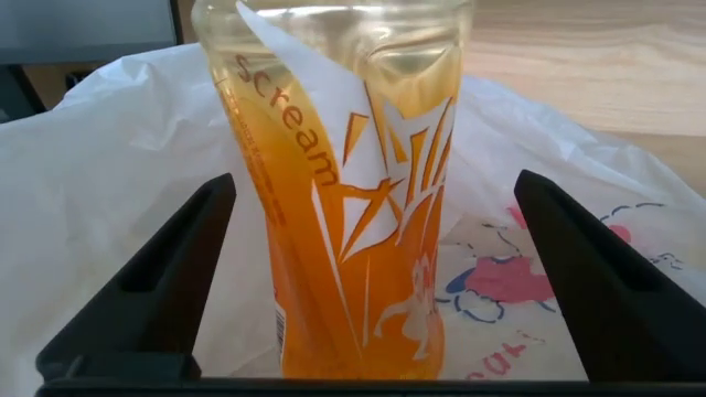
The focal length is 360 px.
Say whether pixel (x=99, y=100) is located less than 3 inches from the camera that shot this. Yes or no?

no

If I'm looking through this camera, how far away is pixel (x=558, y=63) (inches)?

around 14.5 inches

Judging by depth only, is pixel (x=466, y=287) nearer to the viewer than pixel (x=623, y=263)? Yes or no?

no

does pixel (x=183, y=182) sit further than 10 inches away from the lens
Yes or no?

no

